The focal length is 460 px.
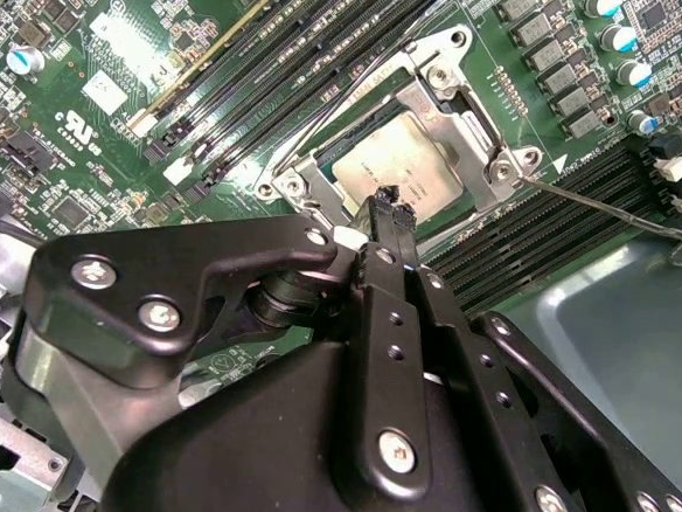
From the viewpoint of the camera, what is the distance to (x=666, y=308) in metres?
0.18

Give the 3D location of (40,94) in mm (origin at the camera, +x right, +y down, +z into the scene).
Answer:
(-114, -62, 175)

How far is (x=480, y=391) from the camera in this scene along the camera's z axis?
8.4cm

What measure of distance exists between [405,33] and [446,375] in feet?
0.39

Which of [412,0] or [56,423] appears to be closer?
[56,423]

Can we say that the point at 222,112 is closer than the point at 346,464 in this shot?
No

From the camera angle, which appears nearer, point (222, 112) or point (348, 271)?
point (348, 271)

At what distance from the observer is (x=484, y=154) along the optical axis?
0.550 feet

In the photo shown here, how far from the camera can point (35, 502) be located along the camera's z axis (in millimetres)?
169

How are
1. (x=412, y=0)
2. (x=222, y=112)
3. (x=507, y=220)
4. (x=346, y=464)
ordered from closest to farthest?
(x=346, y=464) < (x=412, y=0) < (x=222, y=112) < (x=507, y=220)

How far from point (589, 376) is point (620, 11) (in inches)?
5.30

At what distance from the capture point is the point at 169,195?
195 mm

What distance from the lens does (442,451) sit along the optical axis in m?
0.08

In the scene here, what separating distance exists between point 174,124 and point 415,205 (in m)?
0.10

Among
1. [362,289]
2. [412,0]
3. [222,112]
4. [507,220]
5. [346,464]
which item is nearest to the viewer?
[346,464]

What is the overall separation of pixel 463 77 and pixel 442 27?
0.062 ft

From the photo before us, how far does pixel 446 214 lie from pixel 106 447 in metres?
0.16

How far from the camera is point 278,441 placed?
0.07m

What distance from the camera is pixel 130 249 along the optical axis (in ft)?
0.26

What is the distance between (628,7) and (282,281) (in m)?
0.15

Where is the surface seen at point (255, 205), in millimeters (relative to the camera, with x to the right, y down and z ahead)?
(-37, -22, 198)

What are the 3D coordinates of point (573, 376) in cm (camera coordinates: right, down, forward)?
(9.2, 4.8, 18.0)

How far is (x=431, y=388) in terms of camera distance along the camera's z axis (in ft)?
0.30
